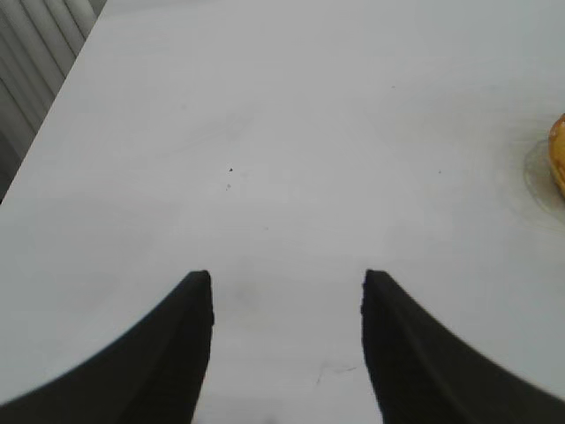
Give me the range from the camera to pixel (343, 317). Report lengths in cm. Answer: 25.1
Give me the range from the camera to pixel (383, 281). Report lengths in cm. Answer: 11.2
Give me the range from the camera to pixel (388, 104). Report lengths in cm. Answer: 34.5
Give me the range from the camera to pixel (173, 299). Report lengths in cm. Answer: 10.2
